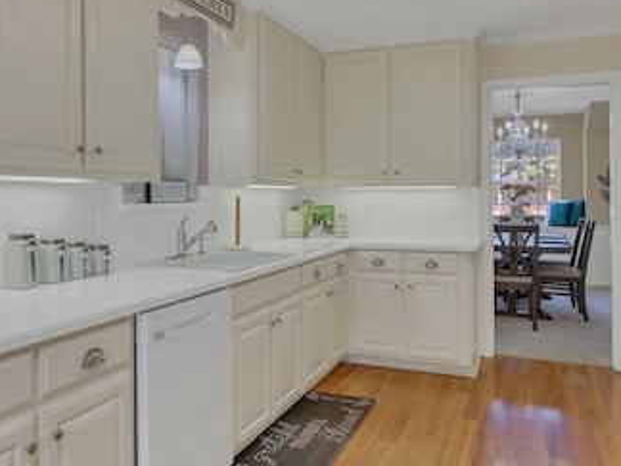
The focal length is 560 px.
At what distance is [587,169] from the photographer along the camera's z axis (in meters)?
8.11

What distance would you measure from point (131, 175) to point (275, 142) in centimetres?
152

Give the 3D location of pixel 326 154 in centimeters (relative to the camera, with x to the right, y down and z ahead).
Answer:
(12, -63, 443)

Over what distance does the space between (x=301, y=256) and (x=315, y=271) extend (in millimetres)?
267

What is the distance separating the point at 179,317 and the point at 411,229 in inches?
110

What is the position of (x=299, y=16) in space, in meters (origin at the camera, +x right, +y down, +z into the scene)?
(-0.07, -1.41, 3.57)

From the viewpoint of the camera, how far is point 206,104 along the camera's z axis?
321cm

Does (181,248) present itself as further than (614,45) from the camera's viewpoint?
No

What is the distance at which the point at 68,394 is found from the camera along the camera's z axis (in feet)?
5.13

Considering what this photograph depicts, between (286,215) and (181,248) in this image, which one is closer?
(181,248)

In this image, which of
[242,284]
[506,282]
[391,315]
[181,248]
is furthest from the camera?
[506,282]

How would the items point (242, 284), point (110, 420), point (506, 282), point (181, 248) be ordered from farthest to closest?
point (506, 282) → point (181, 248) → point (242, 284) → point (110, 420)

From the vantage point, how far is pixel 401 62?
417 centimetres

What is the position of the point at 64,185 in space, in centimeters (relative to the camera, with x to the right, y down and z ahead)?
(-102, -20, 225)

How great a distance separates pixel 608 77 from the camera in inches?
160

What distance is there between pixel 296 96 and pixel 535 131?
603cm

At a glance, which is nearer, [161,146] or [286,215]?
[161,146]

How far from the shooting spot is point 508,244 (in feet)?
18.9

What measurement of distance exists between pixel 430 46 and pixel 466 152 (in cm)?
82

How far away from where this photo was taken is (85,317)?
1.57 meters

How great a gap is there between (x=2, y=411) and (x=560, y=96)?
7.44m

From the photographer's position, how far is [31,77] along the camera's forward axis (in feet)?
5.66

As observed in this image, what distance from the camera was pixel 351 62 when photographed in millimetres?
4303
